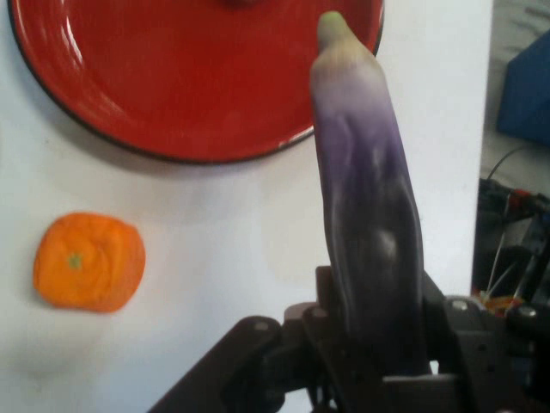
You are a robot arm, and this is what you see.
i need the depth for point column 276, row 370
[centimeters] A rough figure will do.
13
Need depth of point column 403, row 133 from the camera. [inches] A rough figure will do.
15
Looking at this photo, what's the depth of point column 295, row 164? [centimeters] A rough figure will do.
36
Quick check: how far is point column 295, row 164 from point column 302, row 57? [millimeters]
78
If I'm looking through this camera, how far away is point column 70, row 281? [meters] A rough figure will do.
0.28
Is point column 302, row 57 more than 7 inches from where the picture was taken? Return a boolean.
true
